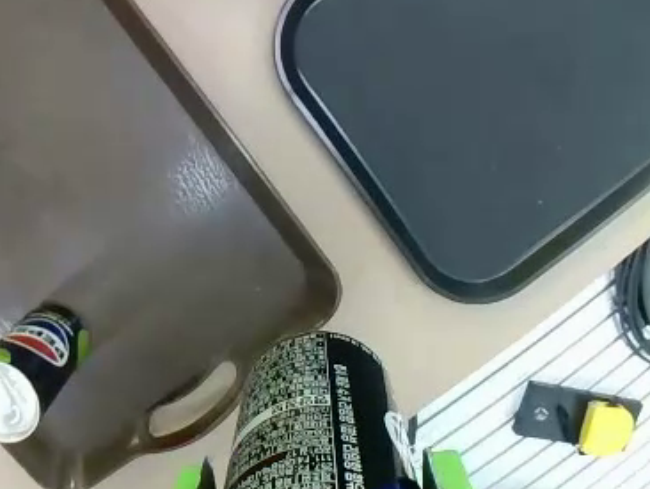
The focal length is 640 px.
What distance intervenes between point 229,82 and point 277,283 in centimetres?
14.5

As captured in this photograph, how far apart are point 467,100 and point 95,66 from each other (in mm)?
260

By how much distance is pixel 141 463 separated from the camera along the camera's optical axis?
1.551 feet

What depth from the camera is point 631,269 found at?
0.63m

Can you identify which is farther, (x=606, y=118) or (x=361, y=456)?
(x=606, y=118)

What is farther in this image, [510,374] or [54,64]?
[510,374]

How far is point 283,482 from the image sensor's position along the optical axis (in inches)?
4.79

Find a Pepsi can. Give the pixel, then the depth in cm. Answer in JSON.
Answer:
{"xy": [309, 464], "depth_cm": 12.5}

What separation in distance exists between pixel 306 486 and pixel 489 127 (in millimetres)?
376

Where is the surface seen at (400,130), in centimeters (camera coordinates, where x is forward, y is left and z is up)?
(44.2, -5.2, 8.0)

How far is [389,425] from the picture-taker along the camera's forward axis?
0.15 metres

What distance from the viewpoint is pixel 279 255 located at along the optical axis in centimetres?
45.0

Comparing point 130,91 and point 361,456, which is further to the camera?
point 130,91

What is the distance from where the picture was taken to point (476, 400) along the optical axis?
0.65 m

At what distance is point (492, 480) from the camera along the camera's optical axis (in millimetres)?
675

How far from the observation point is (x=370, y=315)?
46.8 cm

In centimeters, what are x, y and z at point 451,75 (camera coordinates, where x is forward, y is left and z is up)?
(43.9, -8.9, 12.0)

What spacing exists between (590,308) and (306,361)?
561mm
